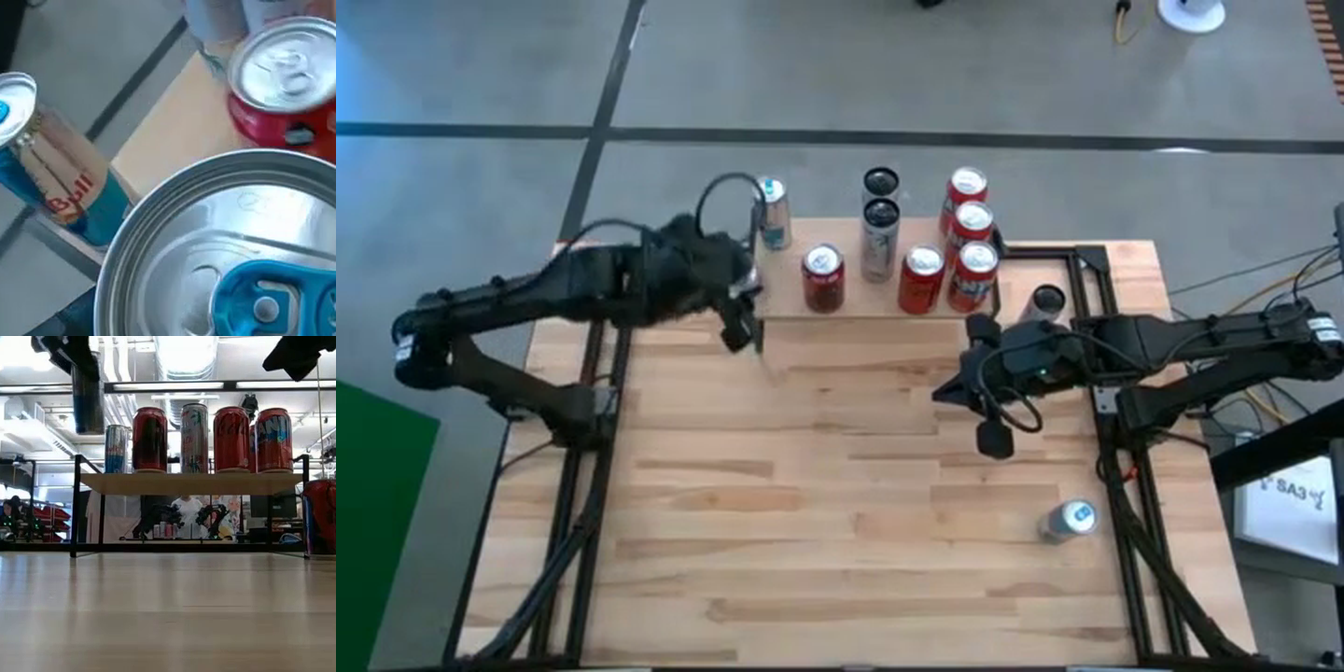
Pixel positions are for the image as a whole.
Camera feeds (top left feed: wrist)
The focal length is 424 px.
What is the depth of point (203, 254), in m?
0.075
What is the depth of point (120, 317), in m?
0.072
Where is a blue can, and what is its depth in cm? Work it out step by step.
Location: (33, 151)
Edge pixels: (18, 195), (68, 125)
Size in the image = √((68 - 18)² + (195 - 125)²) = 86 px
Physical size ≈ 4.6 cm
Depth = focal length · physical size / size in the image = 424 · 4.6 / 86 = 22.7 cm
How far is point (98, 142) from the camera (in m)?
1.775
